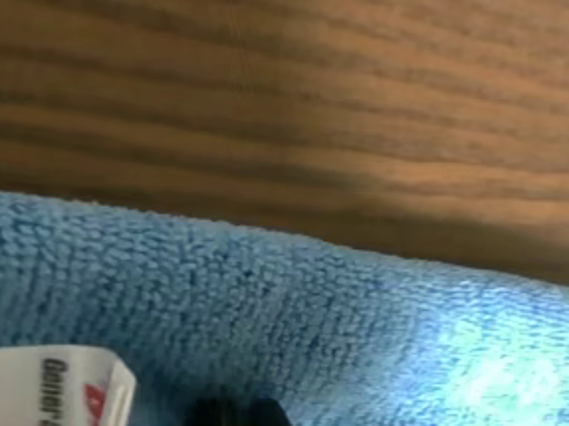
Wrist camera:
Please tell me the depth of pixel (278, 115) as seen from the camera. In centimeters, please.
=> 10.6
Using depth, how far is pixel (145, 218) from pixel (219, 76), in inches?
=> 1.1
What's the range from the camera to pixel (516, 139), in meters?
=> 0.145
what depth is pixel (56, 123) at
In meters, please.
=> 0.084
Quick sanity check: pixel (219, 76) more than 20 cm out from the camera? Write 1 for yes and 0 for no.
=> 0
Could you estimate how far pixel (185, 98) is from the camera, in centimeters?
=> 9.6
